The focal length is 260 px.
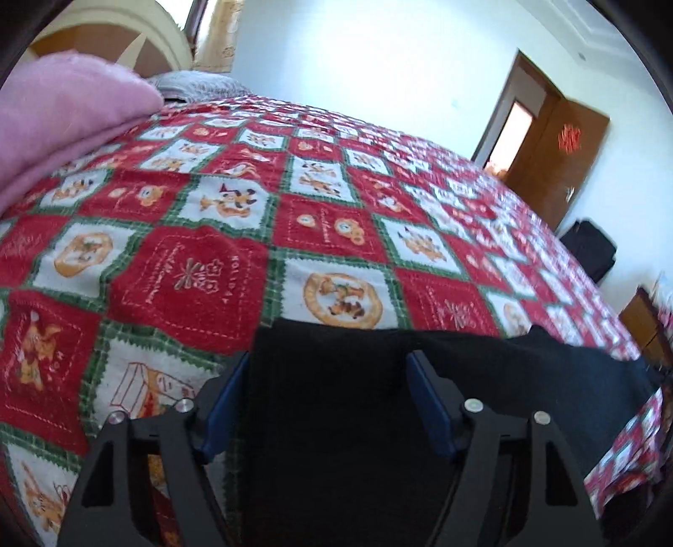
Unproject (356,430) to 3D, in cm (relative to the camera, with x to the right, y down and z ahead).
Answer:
(1.2, 6.1, 9.8)

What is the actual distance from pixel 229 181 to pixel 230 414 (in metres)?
0.225

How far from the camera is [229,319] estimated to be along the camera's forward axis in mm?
130

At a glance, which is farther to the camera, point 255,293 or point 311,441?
point 255,293

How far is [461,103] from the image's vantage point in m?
1.731

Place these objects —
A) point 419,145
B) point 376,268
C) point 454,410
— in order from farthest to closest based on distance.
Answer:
point 419,145 > point 376,268 > point 454,410

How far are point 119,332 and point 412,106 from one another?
2.508m

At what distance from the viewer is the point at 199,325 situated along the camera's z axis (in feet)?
0.398

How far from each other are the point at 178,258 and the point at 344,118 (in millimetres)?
1109

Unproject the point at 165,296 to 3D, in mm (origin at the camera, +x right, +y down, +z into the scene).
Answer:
(-93, 5, 126)

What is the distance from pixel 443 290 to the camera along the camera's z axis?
20.5cm

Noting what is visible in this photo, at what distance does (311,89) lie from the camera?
1.679 metres

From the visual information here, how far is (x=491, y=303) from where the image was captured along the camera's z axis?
0.216 metres

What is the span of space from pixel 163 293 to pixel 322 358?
0.321 feet

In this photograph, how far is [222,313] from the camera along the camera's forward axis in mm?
132

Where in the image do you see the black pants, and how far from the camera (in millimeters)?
[504, 378], 123 millimeters

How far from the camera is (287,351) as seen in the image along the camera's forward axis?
106mm

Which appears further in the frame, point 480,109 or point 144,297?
point 480,109

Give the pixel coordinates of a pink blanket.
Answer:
(63, 123)
